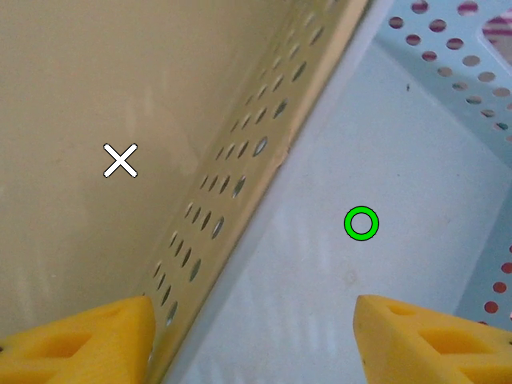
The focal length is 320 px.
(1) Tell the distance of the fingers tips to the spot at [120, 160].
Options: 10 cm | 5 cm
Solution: 10 cm
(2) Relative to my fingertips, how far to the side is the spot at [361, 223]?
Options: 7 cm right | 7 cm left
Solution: 7 cm right
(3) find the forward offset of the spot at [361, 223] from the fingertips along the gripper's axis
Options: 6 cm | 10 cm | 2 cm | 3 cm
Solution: 10 cm
